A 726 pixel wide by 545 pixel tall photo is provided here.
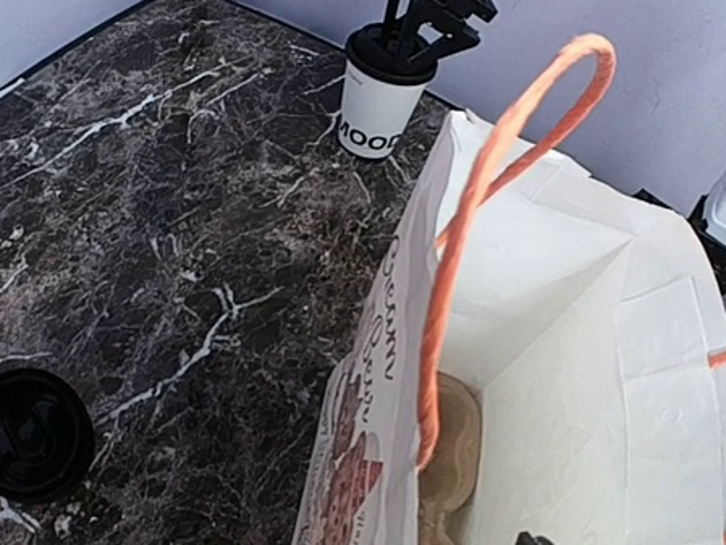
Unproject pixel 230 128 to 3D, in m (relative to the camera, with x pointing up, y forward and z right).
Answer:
(0.150, 0.552, -0.135)

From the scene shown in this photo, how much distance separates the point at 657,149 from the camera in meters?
0.652

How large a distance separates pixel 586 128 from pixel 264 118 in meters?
0.420

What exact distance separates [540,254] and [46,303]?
0.365 meters

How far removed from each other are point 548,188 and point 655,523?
0.146 m

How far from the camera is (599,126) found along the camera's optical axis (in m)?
0.674

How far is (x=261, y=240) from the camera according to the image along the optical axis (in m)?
0.483

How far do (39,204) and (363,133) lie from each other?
0.319m

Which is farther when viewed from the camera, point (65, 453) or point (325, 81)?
point (325, 81)

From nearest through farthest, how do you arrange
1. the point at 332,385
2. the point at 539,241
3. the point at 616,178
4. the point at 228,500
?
1. the point at 539,241
2. the point at 228,500
3. the point at 332,385
4. the point at 616,178

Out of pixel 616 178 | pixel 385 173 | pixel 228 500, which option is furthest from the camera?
pixel 616 178

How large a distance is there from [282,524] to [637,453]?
24.8 cm

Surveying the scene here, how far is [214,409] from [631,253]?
29.7 centimetres

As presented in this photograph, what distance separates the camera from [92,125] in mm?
508

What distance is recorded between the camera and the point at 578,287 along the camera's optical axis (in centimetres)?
28.3

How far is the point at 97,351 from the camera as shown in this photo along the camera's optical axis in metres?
0.385

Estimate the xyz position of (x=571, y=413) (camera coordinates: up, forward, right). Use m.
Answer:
(-0.070, 0.265, 0.108)

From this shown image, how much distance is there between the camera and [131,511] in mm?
329

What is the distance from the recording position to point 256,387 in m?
0.407

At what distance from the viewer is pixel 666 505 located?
18.1 cm

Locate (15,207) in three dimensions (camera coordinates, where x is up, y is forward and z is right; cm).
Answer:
(6.1, 43.2, -31.3)

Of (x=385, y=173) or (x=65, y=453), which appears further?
(x=385, y=173)

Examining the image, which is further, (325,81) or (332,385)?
(325,81)
